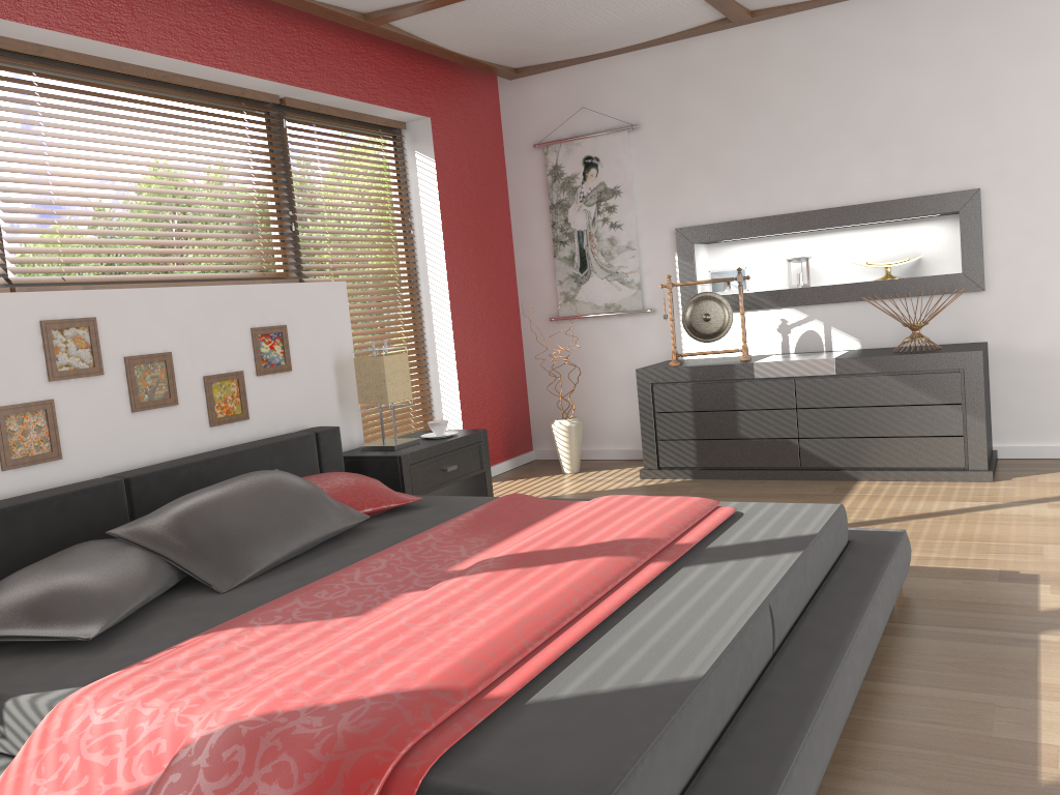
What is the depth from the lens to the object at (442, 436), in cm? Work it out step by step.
Edges: (420, 437), (458, 433)
Real size parallel to the image plane ≈ 18.3 cm
Apparent size = √((458 - 420)² + (437 - 433)²) = 38 px
Focal length ≈ 920 px
Depth = focal length · real size / apparent size = 920 · 18.3 / 38 = 443.1 cm
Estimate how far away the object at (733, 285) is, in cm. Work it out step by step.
Edges: (710, 283), (748, 283)
Real size parallel to the image plane ≈ 22.0 cm
Apparent size = 748 - 710 = 38 px
Depth = focal length · real size / apparent size = 920 · 22.0 / 38 = 532.6 cm
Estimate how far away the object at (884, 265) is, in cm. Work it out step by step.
Edges: (854, 263), (922, 256)
Real size parallel to the image plane ≈ 36.8 cm
Apparent size = √((922 - 854)² + (263 - 256)²) = 68 px
Depth = focal length · real size / apparent size = 920 · 36.8 / 68 = 497.9 cm
